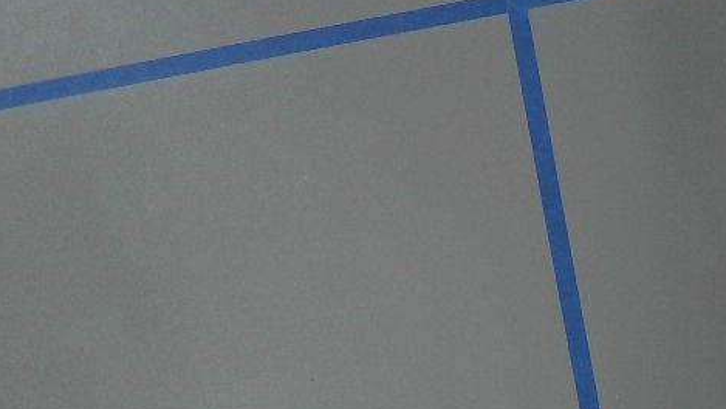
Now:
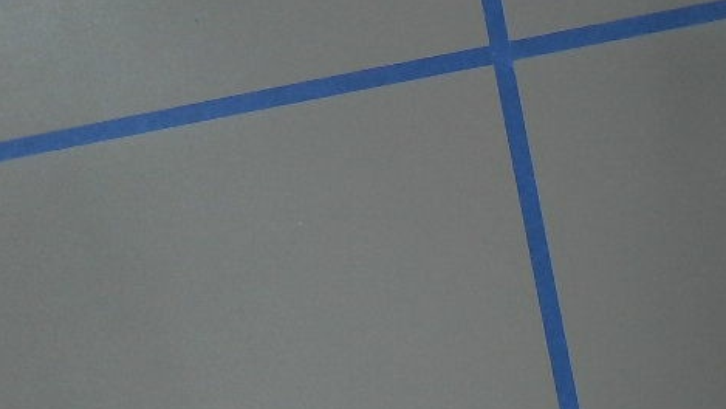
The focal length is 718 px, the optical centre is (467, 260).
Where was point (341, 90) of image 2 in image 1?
[347, 40]
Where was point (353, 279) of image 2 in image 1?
[359, 238]
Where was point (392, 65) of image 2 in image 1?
[401, 14]
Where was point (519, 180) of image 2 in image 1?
[532, 136]
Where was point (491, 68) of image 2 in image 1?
[505, 19]
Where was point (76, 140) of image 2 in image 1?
[72, 89]
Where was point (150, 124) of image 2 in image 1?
[149, 73]
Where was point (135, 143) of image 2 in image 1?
[133, 93]
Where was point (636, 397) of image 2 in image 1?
[651, 363]
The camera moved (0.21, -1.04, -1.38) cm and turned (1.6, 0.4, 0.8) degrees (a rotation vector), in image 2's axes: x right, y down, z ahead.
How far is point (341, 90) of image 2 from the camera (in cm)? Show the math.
Match in image 1: (347, 40)
Lens distortion: small
Corrected for the turn = (347, 40) rotated by (-1.6, -0.4, -0.8) degrees = (340, 63)
Shift in y = 63 - 90 = -27 px
Pixels from centre = 63 - 260 = -197 px
Depth = (focal length * move down - pixels from centre * move ahead) / shift = (718 * (-1.04) - (-197) * (-1.38)) / (-27) = (-746.72 - 271.86) / (-27) = -1018.58 / (-27) = 37.7 cm
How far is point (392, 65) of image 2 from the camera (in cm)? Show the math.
Match in image 1: (401, 14)
Lens distortion: small
Corrected for the turn = (401, 14) rotated by (-1.6, -0.4, -0.8) degrees = (393, 37)
Shift in y = 37 - 65 = -28 px
Pixels from centre = 37 - 260 = -223 px
Depth = (focal length * move down - pixels from centre * move ahead) / shift = (718 * (-1.04) - (-223) * (-1.38)) / (-28) = (-746.72 - 307.74) / (-28) = -1054.46 / (-28) = 37.7 cm
